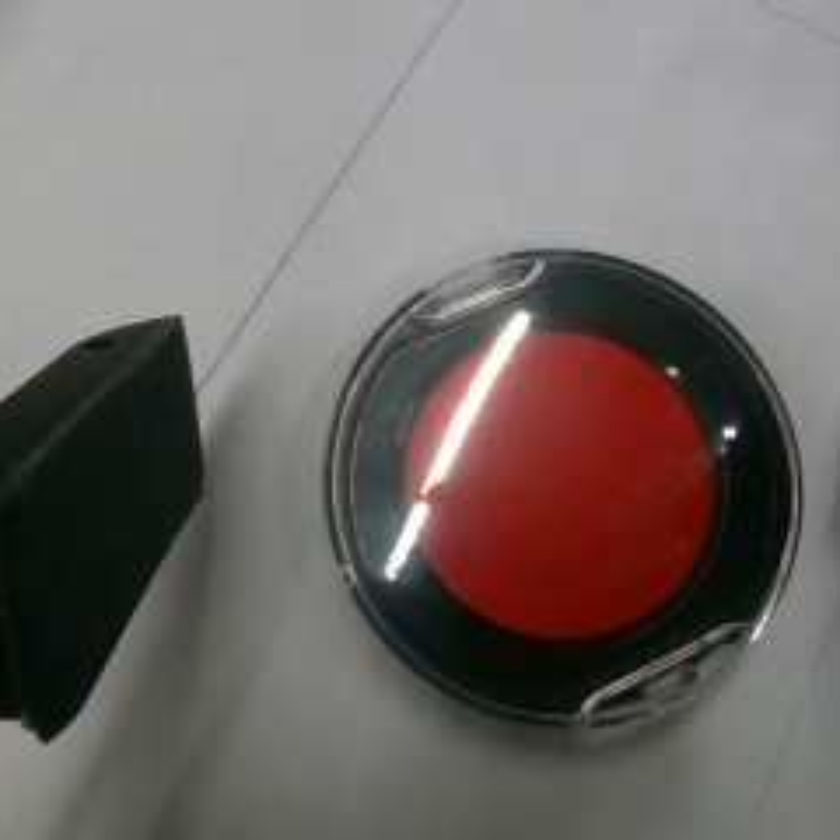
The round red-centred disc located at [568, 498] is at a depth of 3.9 in.
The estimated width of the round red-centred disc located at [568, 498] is 1.6 in.
